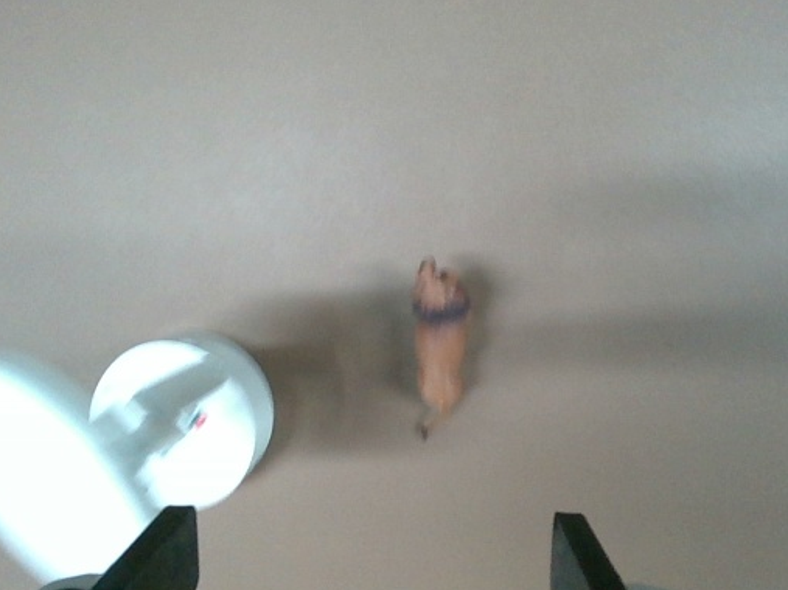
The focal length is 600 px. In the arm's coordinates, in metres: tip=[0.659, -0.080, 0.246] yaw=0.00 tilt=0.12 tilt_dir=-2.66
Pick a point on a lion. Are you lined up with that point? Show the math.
Lion: at (440, 348)
Where the gripper would land: (431, 377)
Error right in the picture ≈ 0.006 m
Error up in the picture ≈ 0.018 m
Picture right, in the arm's axes = (cos(yaw), sin(yaw)) = (cos(0.00), sin(0.00)) = (1.000, 0.000)
Picture up, in the arm's axes = (-sin(yaw), cos(yaw)) = (0.000, 1.000)
Move = error right × picture right + error up × picture up = 0.006 × (1.000, 0.000) + 0.018 × (0.000, 1.000) = (0.006, 0.018) m
New position = tip + move = (0.659, -0.080) + (0.006, 0.018) = (0.665, -0.062) m
Length of the move = √(0.006² + 0.018²) = 0.019 m
Lined up (within 0.02 m)? 0.019 < 0.02, so yes
